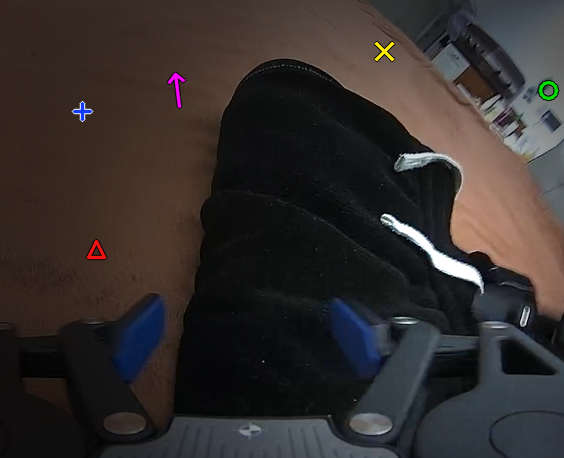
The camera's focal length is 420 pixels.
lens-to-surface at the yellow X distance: 40.6 inches
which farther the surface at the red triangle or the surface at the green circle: the surface at the green circle
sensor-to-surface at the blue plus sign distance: 9.3 inches
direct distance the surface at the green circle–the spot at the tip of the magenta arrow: 113.3 inches
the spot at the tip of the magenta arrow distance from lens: 12.9 inches
